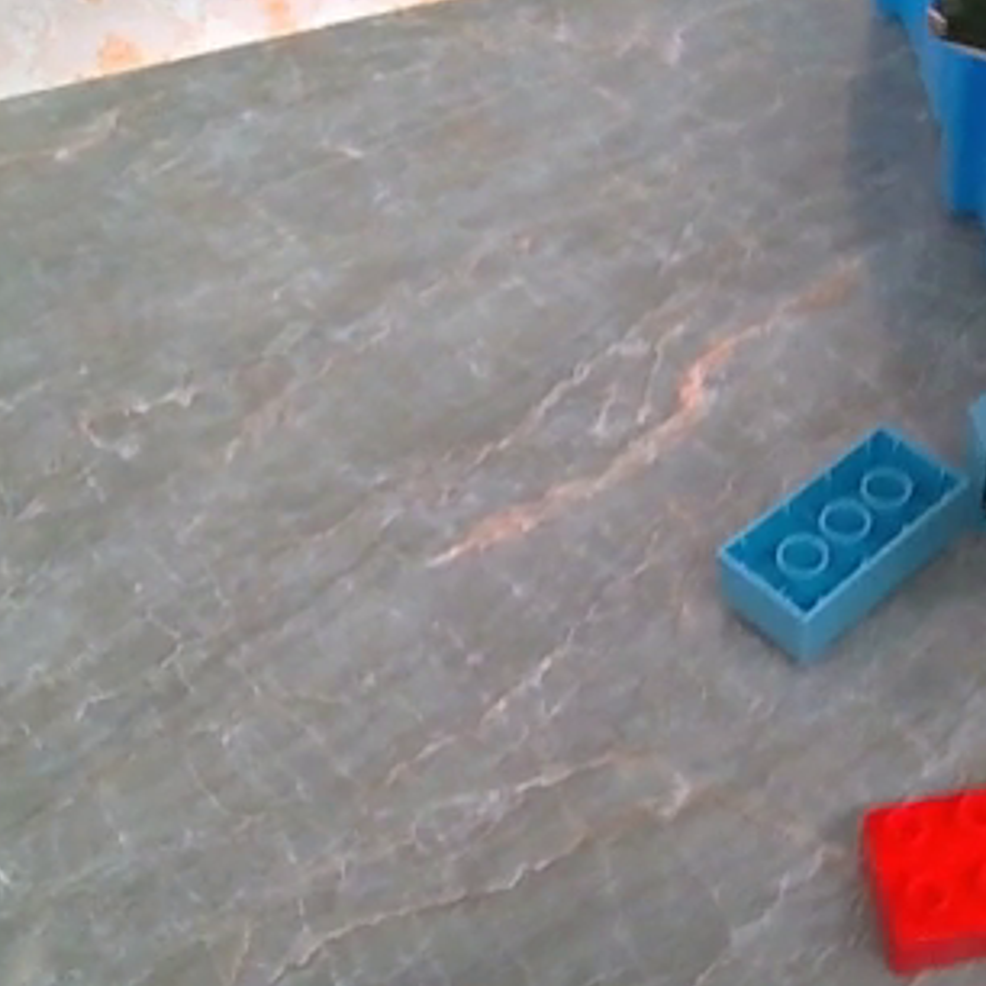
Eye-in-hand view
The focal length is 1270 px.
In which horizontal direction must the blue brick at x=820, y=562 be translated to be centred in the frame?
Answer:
left
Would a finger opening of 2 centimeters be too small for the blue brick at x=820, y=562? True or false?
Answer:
true
